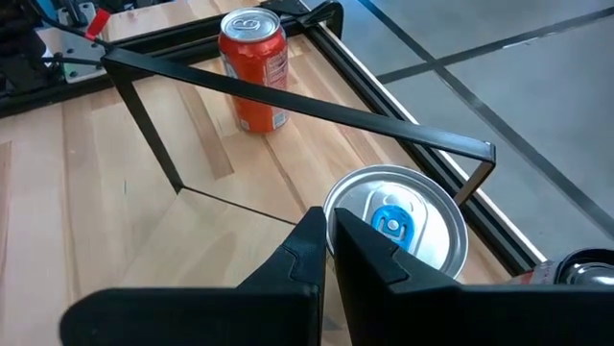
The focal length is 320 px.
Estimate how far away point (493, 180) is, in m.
1.347
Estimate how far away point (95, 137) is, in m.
0.367
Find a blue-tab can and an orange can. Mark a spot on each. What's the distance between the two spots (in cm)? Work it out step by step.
Blue-tab can: at (387, 192), depth ≈ 12.1 cm
Orange can: at (252, 37), depth ≈ 28.0 cm
Difference in the image plane ≈ 15.0 cm
Depth difference = 28.0 - 12.1 = 15.9 cm
Total distance = √(difference in the image plane² + depth difference²) = √(15.0² + 15.9²) = 21.9 cm
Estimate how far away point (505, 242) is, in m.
0.280
